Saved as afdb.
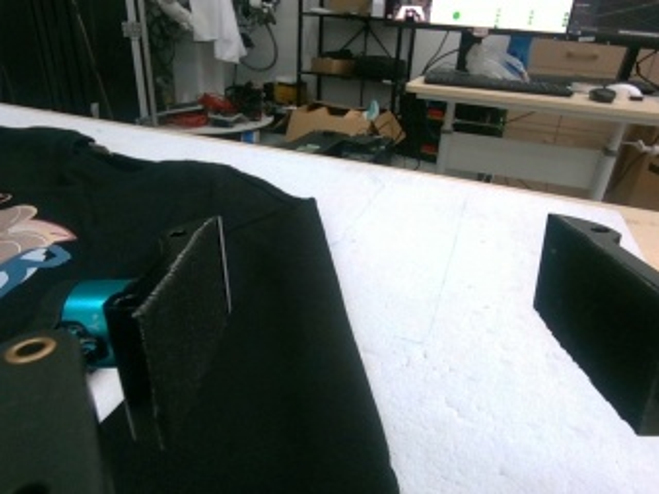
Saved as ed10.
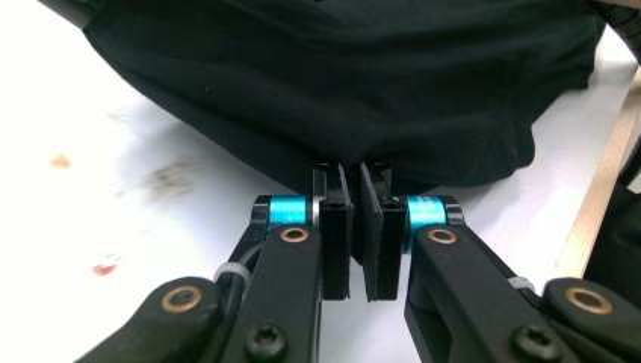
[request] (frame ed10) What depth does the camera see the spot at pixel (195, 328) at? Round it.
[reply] Approx. 5cm
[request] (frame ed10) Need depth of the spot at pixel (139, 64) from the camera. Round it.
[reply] Approx. 13cm
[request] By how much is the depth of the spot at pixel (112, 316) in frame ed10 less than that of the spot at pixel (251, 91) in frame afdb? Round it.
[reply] 296cm
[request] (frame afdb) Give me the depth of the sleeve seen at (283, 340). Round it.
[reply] Approx. 18cm
